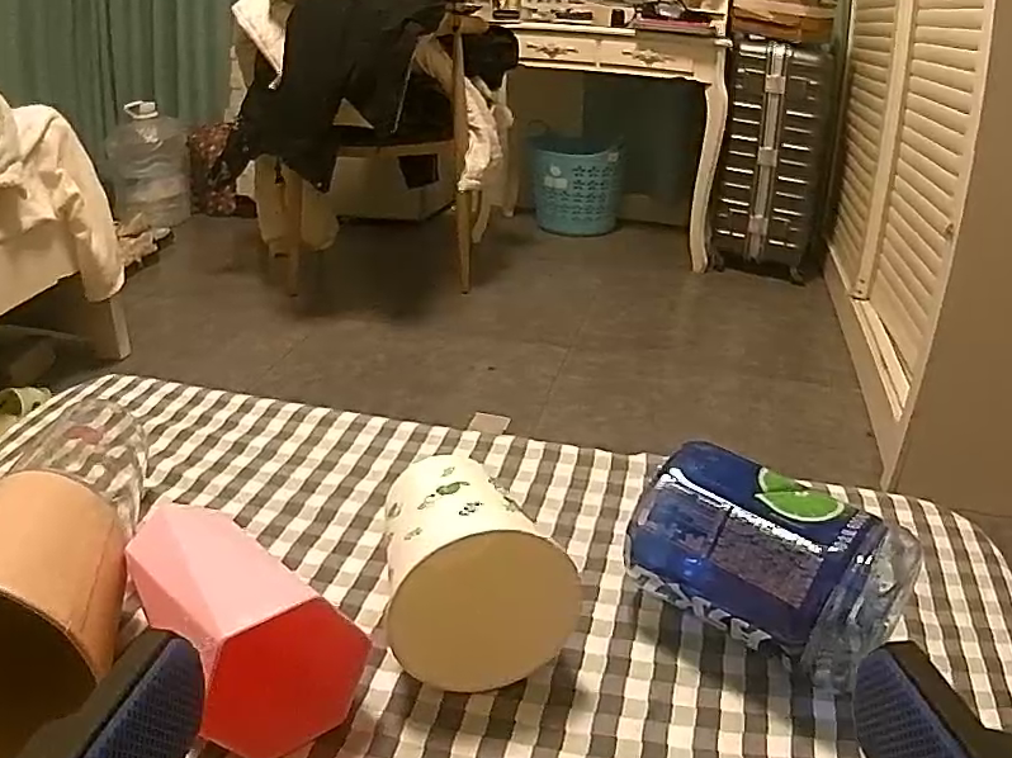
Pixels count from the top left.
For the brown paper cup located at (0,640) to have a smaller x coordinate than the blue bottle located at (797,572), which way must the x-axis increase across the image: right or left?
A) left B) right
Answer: B) right
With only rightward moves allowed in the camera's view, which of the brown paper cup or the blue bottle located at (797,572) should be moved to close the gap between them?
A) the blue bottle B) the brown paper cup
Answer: B) the brown paper cup
